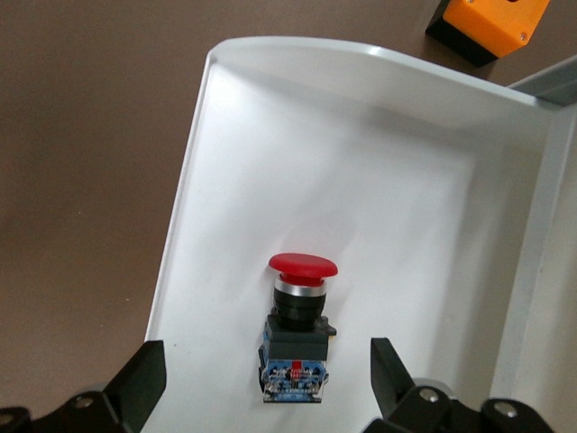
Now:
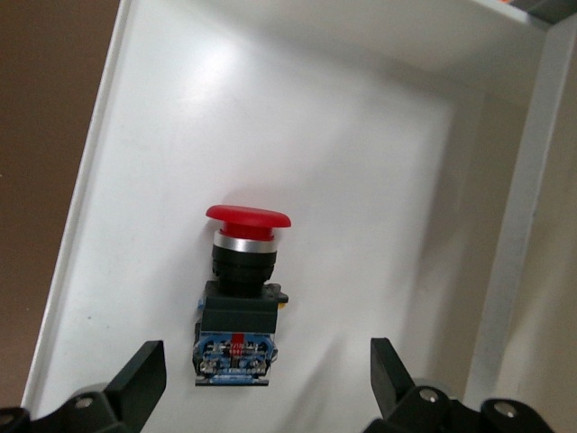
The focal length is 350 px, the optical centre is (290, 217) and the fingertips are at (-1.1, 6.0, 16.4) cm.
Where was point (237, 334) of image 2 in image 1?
[296, 362]
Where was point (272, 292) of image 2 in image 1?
[322, 325]
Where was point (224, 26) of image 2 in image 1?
[278, 104]
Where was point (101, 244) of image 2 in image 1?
[183, 286]
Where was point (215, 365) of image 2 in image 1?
[279, 386]
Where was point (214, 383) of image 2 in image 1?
[278, 401]
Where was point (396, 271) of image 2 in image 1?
[426, 303]
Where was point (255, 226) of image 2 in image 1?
[308, 276]
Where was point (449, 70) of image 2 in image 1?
[470, 128]
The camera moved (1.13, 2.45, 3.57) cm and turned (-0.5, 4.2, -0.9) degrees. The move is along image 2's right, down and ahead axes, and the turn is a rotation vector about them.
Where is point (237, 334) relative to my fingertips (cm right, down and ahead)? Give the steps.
Match in image 1: (296, 362)
Lens distortion: small
Corrected for the turn = (296, 362) rotated by (0.5, -4.2, 0.9) degrees = (268, 359)
Shift in x = 268 − 237 = 31 px
Pixels from centre = 268 − 290 = -22 px
Depth = (focal length × move right − pixels from centre × move ahead) / shift = (350 × 1.13 − (-22) × 3.57) / 31 = (395.5 − (-78.54)) / 31 = 474.04 / 31 = 15.3 cm
Right of the camera = (x − centre x) × depth / focal length = (237 − 290) × 15.3 / 350 = -2.3 cm
Down from the camera = (y − centre y) × depth / focal length = (334 − 217) × 15.3 / 350 = 5.1 cm
From the fingertips = (right, down, depth) − fingertips = (-2.3, 5.1, 15.3) − (-1.1, 6.0, 16.4) = (-1.2, -0.9, -1.1) cm
Is that point where the fingertips would close? yes
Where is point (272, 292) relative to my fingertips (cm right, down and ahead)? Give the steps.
Match in image 1: (322, 325)
Lens distortion: small
Corrected for the turn = (322, 325) rotated by (0.5, -4.2, 0.9) degrees = (295, 322)
Shift in y = 322 − 292 = 30 px
Pixels from centre = 322 − 217 = 105 px
Depth = (focal length × move down − pixels from centre × move ahead) / shift = (350 × 2.45 − 105 × 3.57) / 30 = (857.5 − 374.85) / 30 = 482.65 / 30 = 16.1 cm
Right of the camera = (x − centre x) × depth / focal length = (272 − 290) × 16.1 / 350 = -0.8 cm
Down from the camera = (y − centre y) × depth / focal length = (292 − 217) × 16.1 / 350 = 3.5 cm
From the fingertips = (right, down, depth) − fingertips = (-0.8, 3.5, 16.1) − (-1.1, 6.0, 16.4) = (0.3, -2.5, -0.3) cm
Is that point where the fingertips would close? no
